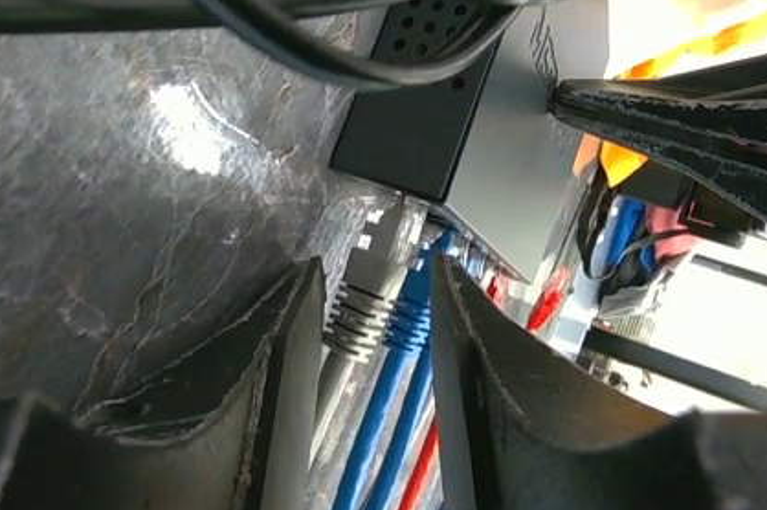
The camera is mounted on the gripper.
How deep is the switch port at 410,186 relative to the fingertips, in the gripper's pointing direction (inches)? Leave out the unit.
0.3

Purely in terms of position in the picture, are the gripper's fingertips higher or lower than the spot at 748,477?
higher

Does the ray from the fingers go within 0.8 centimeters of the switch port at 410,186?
no

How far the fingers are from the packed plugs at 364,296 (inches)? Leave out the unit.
0.3

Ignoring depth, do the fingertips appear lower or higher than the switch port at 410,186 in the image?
lower

